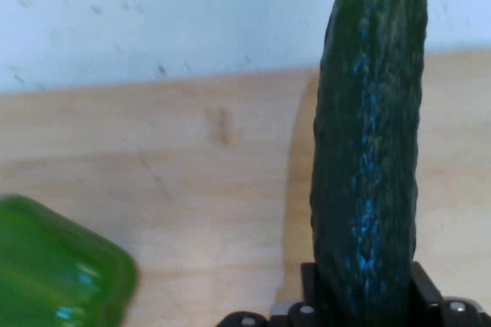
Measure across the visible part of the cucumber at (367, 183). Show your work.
Actual size ≈ 3.2 cm
Endpoints: (311, 181), (416, 185)
Size in the image = √((416 - 311)² + (185 - 181)²) = 105 px
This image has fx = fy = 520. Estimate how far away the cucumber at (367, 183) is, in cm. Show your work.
Distance from the camera = focal length · actual size / size in the image = 520 · 3.2 / 105 = 15.8 cm
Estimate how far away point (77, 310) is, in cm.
24.6
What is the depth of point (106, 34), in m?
0.35
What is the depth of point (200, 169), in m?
0.31
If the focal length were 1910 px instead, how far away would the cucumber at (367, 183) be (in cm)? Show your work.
Distance from the camera = focal length · actual size / size in the image = 1910 · 3.2 / 105 = 58.2 cm
